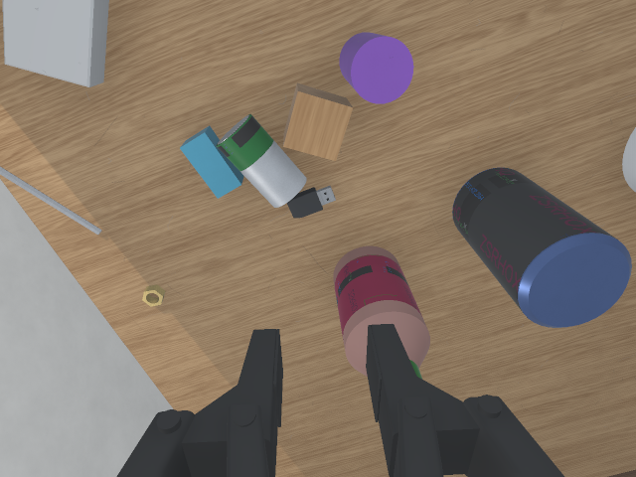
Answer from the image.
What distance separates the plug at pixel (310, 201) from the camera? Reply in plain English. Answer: The scene depth at the plug at pixel (310, 201) is 33.1 cm.
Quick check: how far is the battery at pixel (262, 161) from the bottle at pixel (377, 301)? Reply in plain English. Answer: The estimated distance from the bottle at pixel (377, 301) to the battery at pixel (262, 161) is 12.5 cm.
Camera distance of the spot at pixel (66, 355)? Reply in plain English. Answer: The scene depth at the spot at pixel (66, 355) is 68.7 cm.
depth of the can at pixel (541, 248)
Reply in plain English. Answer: The z-distance from the camera to the can at pixel (541, 248) is 23.9 cm.
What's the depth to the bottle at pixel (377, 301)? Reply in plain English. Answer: The bottle at pixel (377, 301) has a depth from the camera of 29.5 cm.
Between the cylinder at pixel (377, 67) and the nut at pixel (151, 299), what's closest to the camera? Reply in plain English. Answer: The cylinder at pixel (377, 67) and the nut at pixel (151, 299) differ in depth, and the closer of them is the cylinder.
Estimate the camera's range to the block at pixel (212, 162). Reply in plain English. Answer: The block at pixel (212, 162) has a depth from the camera of 30.1 cm.
